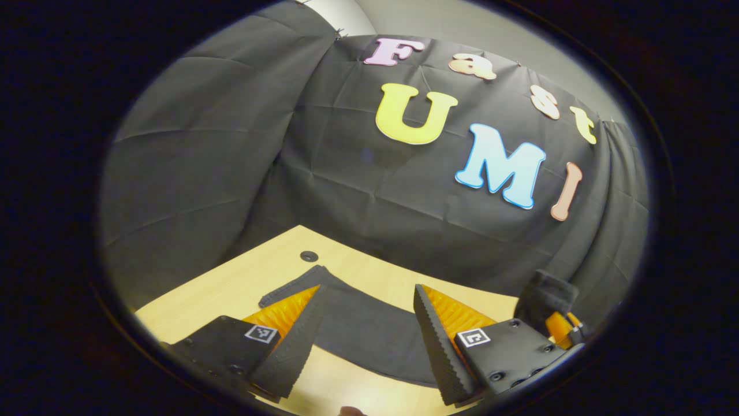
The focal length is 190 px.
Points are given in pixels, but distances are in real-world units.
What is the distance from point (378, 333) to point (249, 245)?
112.4cm

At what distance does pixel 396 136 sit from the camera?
0.698 meters

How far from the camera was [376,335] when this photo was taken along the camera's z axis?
0.287 meters

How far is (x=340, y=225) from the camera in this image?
84.1 cm

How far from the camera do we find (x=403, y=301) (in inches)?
16.57

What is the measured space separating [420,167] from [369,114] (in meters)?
0.376

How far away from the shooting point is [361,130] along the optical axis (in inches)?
29.88

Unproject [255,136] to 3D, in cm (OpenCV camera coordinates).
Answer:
(-63.6, -46.5, 79.3)

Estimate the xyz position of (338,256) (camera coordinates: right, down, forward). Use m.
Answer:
(-0.102, 0.169, 0.559)

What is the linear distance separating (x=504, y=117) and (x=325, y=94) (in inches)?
36.40

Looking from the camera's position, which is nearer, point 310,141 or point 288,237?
point 288,237

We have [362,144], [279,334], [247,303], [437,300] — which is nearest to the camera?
[279,334]

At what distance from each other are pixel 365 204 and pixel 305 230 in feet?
0.904

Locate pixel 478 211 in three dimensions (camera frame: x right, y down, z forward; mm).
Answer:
(405, 7, 603)

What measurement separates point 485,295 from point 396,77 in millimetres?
1145

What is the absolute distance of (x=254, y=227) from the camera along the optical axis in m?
1.066

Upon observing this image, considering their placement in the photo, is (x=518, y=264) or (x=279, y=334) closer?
(x=279, y=334)

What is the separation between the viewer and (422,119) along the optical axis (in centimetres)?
65.8

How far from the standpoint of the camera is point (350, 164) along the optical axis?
0.796 meters

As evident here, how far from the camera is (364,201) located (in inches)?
30.66

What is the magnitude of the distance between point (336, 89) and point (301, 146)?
42.6cm

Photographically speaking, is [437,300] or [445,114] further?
[445,114]

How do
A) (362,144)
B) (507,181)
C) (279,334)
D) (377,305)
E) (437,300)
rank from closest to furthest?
(279,334), (437,300), (377,305), (507,181), (362,144)
